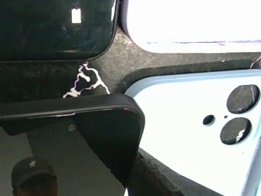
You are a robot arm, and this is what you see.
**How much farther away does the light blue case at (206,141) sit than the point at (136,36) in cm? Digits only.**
4.2

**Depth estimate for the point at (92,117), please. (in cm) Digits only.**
10.7

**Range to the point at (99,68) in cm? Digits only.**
14.2

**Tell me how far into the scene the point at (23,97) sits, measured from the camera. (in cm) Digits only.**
13.6

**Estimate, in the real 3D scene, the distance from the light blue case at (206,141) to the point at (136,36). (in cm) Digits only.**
7.1

